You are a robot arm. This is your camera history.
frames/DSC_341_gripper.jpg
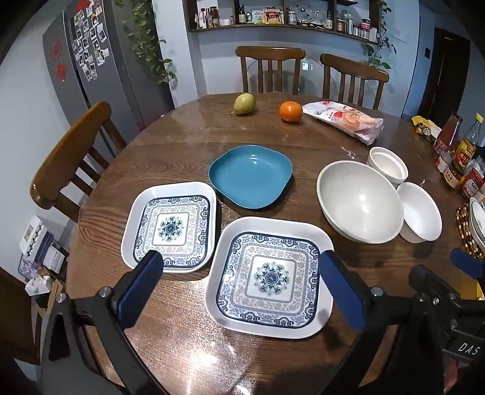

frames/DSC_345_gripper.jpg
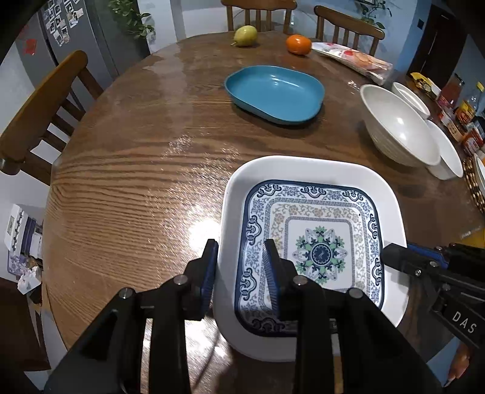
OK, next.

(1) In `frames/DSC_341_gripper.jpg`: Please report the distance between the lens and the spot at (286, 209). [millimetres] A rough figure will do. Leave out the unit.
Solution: 282
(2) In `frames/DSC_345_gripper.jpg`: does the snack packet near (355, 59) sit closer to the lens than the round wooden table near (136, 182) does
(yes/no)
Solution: No.
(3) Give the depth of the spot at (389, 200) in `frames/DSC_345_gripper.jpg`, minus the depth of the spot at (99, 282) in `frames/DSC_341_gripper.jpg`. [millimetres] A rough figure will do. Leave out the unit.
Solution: -83
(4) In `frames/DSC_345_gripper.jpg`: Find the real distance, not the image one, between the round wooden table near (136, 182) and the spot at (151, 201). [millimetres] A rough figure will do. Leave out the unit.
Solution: 34
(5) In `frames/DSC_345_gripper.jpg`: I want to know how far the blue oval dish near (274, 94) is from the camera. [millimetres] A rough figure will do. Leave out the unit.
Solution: 238
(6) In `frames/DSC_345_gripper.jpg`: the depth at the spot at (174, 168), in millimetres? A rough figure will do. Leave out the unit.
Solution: 185
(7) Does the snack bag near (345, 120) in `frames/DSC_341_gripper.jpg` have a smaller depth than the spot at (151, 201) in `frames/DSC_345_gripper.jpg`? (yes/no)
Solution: No.
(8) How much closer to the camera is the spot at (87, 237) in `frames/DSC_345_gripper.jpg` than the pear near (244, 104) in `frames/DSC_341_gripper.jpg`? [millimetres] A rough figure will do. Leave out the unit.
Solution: 304
